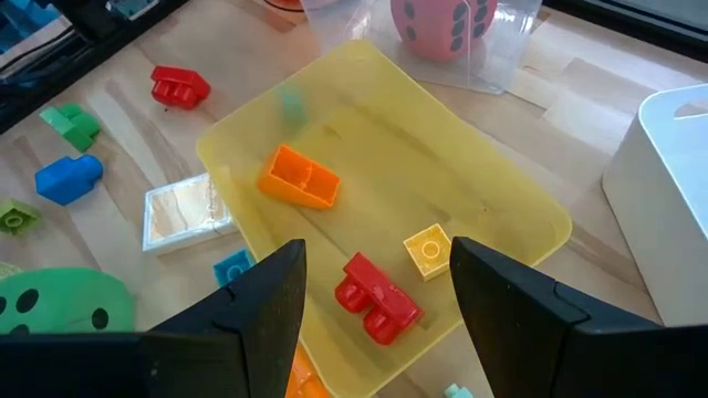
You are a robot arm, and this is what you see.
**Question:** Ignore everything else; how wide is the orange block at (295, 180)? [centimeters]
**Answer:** I'd estimate 4.2 cm.

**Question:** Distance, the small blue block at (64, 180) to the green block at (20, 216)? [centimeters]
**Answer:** Approximately 6.1 cm.

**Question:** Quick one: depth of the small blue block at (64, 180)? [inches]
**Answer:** It's about 15.0 in away.

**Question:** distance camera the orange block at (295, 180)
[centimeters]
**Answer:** About 31.7 cm.

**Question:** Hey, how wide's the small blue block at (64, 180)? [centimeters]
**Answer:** Roughly 4.4 cm.

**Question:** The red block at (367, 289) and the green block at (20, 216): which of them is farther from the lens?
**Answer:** I think the green block.

